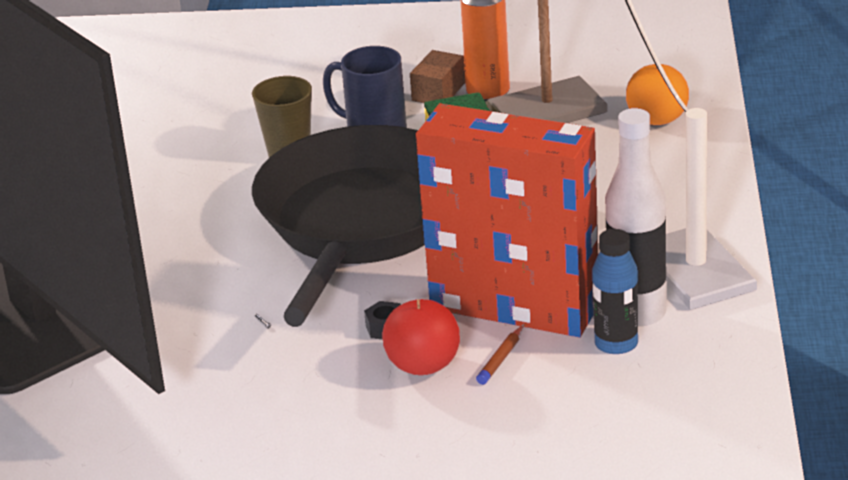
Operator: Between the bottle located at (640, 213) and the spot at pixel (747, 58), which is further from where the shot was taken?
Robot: the spot at pixel (747, 58)
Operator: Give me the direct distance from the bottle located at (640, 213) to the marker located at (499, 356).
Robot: approximately 0.20 metres
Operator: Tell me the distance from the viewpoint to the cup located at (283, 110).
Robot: approximately 2.52 metres
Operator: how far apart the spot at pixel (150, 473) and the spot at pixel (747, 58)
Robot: approximately 2.18 metres
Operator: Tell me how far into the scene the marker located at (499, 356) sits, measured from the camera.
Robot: approximately 2.22 metres
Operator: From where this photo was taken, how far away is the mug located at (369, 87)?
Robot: approximately 2.53 metres
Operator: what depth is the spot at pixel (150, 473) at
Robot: approximately 2.12 metres
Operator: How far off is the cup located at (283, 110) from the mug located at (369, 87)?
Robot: approximately 0.10 metres
